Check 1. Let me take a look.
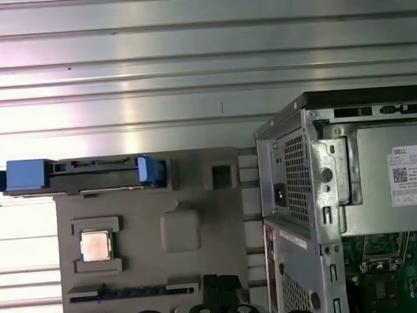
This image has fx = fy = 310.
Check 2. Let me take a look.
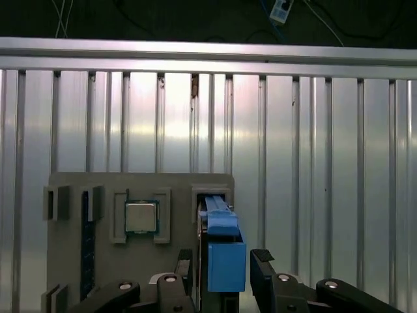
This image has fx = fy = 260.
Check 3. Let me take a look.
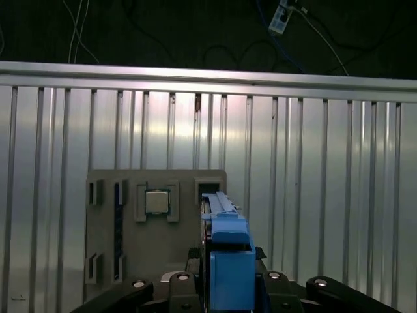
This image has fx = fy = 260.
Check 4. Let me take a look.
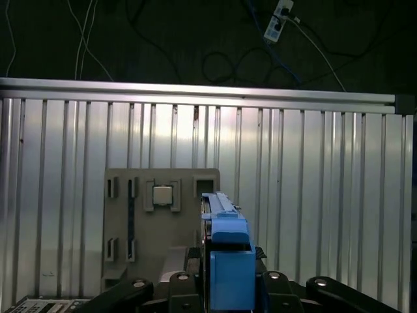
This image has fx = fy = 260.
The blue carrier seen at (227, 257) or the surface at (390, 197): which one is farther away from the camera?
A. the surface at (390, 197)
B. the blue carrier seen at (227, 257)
A.
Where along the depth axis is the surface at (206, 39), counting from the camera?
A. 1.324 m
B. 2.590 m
A.
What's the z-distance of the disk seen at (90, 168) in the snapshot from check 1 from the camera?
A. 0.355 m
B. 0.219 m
B.
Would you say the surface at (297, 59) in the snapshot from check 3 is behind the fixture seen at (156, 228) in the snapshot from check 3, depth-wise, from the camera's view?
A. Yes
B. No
A.
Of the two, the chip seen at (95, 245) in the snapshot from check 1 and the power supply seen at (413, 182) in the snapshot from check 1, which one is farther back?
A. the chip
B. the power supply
A.
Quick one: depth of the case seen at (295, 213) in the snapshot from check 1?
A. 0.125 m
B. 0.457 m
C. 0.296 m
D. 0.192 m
C.
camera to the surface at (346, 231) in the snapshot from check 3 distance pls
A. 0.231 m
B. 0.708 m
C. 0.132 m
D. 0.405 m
D.
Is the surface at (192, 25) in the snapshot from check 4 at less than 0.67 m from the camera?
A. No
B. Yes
A.
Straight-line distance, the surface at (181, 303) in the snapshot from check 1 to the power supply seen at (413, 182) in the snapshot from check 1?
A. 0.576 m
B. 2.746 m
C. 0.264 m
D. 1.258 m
C.
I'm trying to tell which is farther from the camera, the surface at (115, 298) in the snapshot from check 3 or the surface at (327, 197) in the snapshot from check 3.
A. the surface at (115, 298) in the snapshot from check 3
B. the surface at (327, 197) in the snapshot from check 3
B.
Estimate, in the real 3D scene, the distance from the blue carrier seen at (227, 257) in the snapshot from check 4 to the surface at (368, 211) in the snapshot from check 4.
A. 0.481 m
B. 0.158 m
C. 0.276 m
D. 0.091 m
A.
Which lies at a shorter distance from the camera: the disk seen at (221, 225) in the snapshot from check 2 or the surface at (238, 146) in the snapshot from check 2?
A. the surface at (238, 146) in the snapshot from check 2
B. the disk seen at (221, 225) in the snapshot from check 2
B.
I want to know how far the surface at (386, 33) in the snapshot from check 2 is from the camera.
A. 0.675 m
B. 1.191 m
B.
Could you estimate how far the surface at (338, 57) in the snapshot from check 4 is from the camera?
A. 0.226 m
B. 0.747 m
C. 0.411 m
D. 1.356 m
D.
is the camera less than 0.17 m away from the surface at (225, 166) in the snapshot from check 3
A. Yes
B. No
B.
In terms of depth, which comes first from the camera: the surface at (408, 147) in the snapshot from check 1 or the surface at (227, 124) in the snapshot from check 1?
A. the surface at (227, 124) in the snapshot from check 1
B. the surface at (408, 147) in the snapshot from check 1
B.
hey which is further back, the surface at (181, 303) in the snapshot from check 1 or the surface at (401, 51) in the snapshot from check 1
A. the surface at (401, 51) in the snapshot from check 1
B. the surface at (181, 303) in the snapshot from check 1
A.
